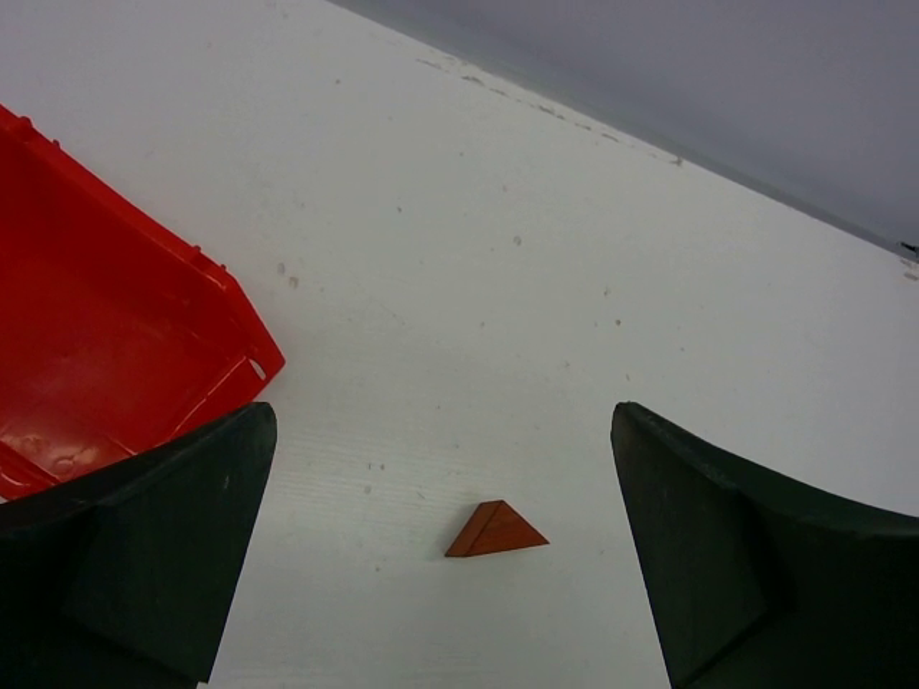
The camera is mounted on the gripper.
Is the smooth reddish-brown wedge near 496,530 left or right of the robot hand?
right
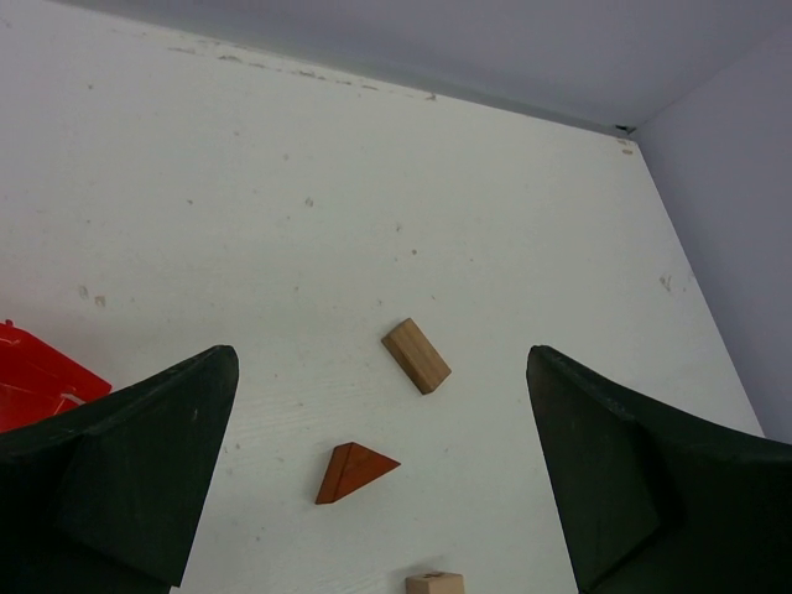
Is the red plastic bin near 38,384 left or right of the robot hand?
left
